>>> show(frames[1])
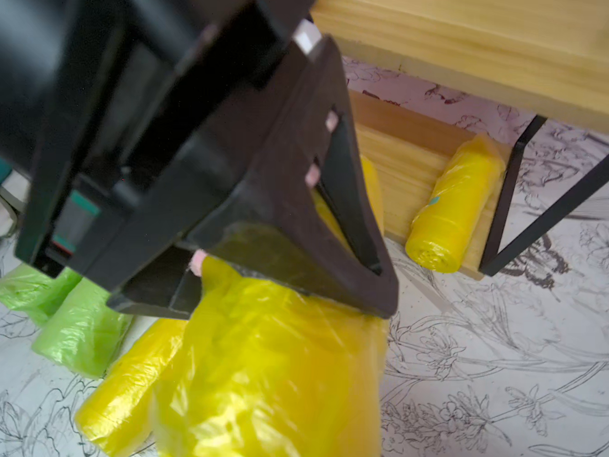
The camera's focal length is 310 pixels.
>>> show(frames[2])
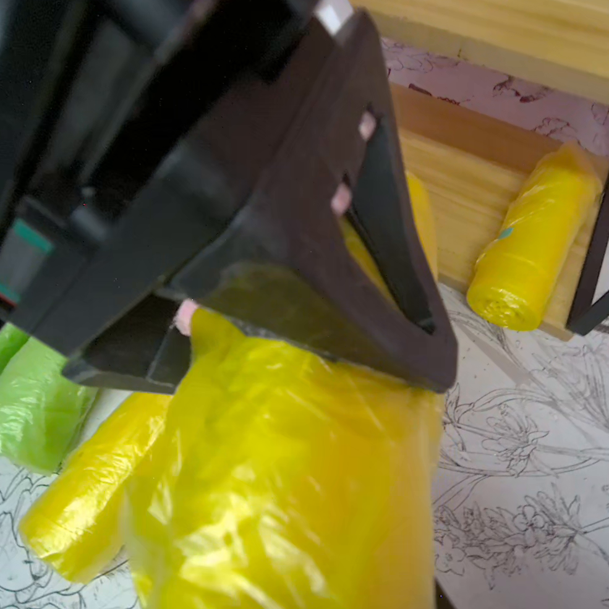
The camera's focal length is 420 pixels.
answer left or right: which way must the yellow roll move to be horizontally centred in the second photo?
left
